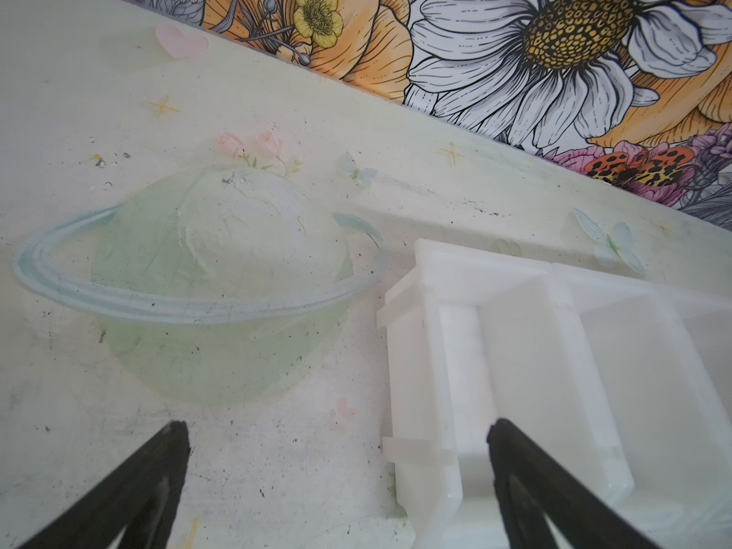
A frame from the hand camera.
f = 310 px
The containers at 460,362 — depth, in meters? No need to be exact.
0.28 m.
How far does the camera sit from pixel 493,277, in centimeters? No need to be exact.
25 cm.
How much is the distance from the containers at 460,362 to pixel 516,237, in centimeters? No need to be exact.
18 cm.
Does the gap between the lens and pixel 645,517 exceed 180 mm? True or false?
True.
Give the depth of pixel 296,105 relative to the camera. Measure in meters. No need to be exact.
0.33 m.
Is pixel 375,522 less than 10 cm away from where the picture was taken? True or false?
False.
